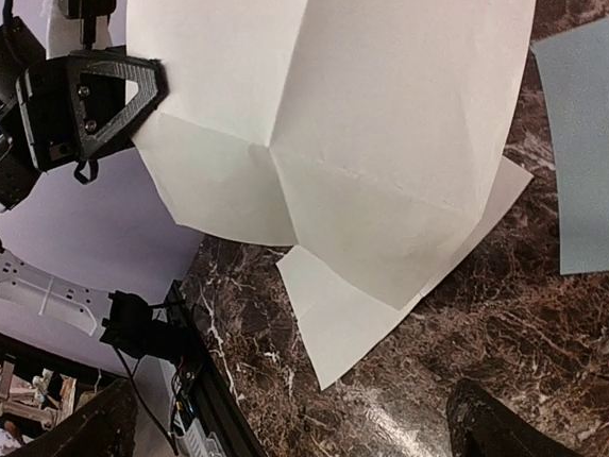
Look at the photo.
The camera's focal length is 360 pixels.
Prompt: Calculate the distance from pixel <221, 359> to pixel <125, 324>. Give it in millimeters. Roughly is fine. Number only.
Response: 155

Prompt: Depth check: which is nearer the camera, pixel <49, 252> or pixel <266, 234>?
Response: pixel <266, 234>

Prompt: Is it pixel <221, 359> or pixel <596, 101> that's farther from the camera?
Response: pixel <221, 359>

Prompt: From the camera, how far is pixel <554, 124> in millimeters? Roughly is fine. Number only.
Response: 230

